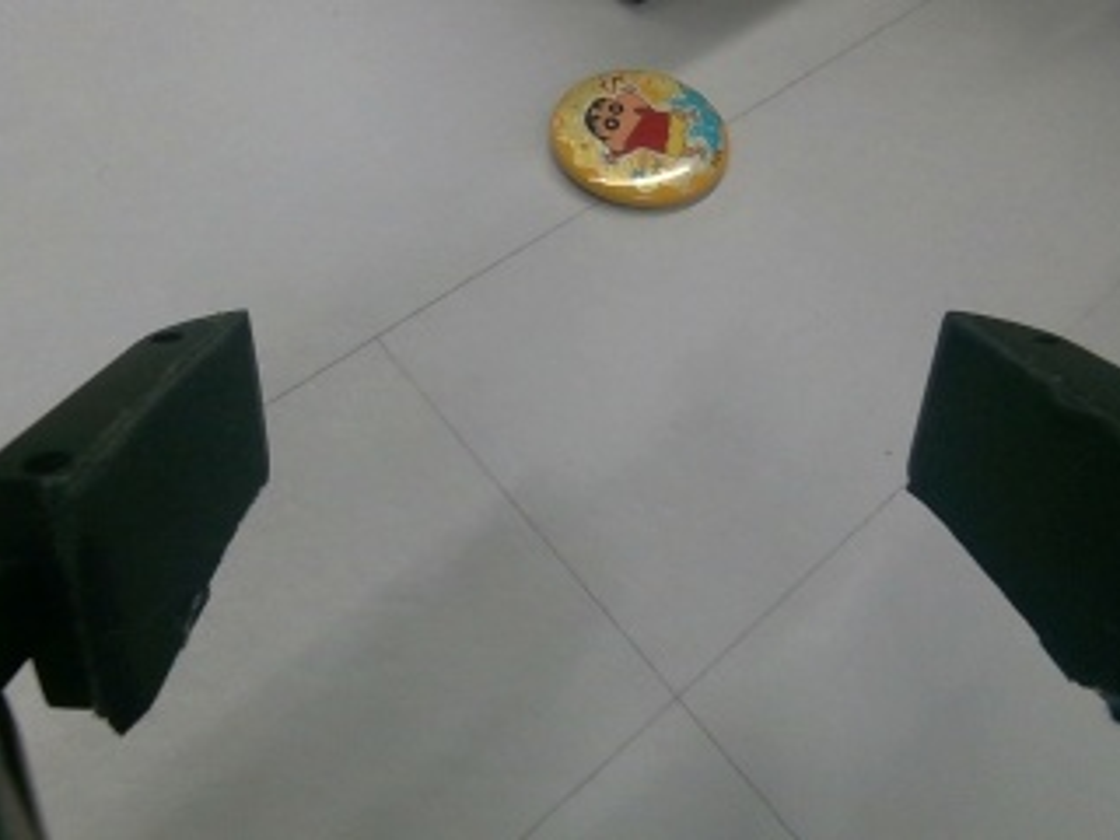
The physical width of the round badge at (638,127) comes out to 1.7 inches.
